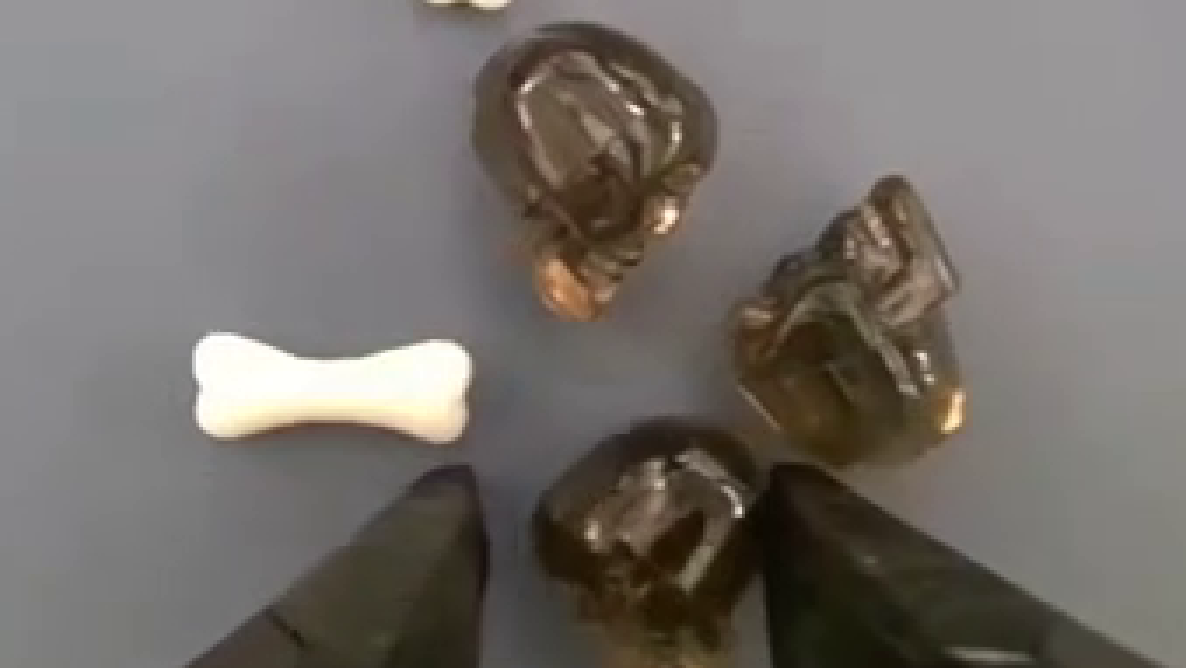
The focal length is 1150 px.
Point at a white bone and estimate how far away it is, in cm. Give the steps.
Position in the image: (397, 389)
Edge pixels: (200, 386), (466, 390)
Span in pixels = √((466 - 200)² + (390 - 386)²) = 266 px
Physical span ≈ 2.4 cm
Depth = focal length · physical span / span in pixels = 1150 · 2.4 / 266 = 10.4 cm
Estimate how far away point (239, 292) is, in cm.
10.5
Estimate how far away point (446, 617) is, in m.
0.086
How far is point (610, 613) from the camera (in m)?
0.097
